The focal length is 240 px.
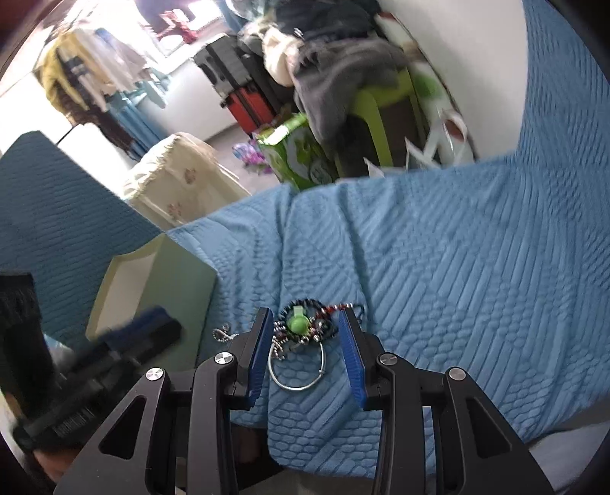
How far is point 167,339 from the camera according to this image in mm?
121

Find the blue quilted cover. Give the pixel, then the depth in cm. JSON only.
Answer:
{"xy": [439, 267], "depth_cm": 21.3}

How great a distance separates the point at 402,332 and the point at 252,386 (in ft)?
0.56

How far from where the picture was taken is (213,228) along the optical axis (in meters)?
0.42

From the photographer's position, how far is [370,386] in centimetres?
6.8

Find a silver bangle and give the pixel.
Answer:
[299, 368]

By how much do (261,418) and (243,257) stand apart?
0.22 meters

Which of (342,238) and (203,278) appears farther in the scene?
(203,278)

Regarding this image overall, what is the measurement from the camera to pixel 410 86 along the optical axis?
462 millimetres

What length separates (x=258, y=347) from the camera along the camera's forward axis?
8.7cm

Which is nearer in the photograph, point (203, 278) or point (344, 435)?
point (344, 435)

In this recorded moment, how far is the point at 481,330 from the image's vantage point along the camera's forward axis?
0.532 ft

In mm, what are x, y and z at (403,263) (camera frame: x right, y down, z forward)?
(106, 10, 232)

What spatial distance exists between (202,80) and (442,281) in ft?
7.60

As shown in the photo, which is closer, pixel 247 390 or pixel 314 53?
pixel 247 390

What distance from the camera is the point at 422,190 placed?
0.27 meters

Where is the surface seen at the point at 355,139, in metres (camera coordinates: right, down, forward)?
(0.176, -0.384, 0.699)

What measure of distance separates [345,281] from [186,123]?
8.065ft

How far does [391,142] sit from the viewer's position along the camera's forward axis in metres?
0.55
